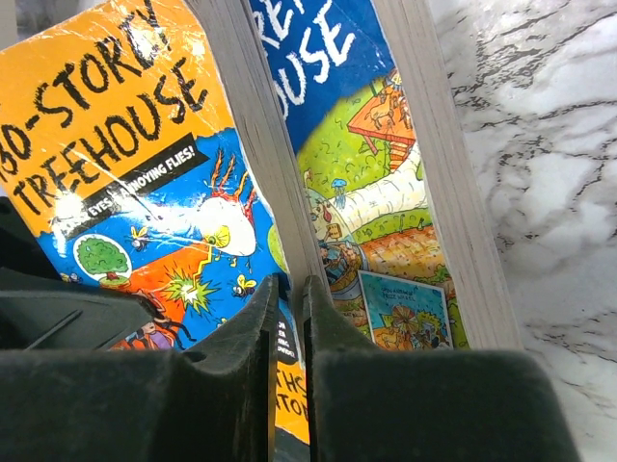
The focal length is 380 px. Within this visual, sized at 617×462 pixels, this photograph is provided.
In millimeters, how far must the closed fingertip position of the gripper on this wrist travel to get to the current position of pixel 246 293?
25

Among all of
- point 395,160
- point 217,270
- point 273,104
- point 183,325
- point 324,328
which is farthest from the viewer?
point 183,325

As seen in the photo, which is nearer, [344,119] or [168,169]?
[344,119]

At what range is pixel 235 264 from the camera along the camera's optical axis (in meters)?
0.155

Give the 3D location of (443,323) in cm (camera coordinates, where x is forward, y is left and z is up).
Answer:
(11.9, -4.2, -2.9)

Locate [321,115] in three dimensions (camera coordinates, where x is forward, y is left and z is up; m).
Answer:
(0.126, -0.003, 0.040)

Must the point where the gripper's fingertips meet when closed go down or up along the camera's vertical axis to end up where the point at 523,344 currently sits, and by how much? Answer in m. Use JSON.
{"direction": "down", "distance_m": 0.020}

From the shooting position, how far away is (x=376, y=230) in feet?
0.418

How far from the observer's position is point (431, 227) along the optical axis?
0.110 meters

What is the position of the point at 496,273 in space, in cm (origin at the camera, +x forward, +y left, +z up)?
(12.4, -6.1, -1.3)

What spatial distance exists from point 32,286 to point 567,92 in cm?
22.5

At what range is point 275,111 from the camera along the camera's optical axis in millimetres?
135

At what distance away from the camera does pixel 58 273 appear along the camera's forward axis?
190mm

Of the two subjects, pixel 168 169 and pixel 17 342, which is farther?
pixel 17 342

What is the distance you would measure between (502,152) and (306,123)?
0.065 meters

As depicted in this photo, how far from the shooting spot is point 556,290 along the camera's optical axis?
120 millimetres

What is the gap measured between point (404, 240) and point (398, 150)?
0.028 m

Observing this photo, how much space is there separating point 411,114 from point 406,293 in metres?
0.058

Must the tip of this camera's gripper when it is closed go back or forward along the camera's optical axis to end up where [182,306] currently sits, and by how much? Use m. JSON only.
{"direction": "forward", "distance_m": 0.026}

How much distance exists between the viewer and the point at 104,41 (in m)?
0.127

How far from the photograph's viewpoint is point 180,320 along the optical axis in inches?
7.08

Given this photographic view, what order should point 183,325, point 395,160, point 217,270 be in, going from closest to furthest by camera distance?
point 395,160, point 217,270, point 183,325

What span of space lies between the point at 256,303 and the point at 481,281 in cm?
7.1

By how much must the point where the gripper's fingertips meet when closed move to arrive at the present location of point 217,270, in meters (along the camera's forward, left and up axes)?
(0.011, 0.034, 0.004)

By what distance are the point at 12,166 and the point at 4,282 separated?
0.058 meters

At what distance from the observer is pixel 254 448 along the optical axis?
0.077 metres

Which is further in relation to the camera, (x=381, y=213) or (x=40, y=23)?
(x=40, y=23)
